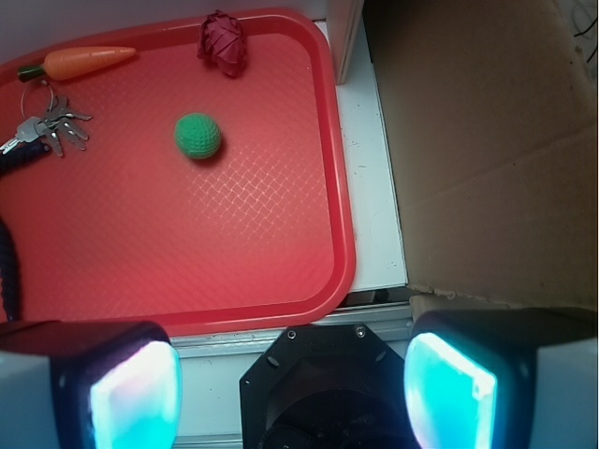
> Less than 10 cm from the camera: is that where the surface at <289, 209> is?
No
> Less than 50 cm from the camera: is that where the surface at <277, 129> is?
Yes
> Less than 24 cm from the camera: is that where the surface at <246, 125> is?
No
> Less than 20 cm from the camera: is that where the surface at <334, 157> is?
No
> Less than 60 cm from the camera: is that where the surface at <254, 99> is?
Yes
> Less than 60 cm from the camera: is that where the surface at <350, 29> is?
Yes
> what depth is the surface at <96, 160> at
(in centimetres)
30.3 cm
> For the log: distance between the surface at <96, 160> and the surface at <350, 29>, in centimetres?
26.7 cm
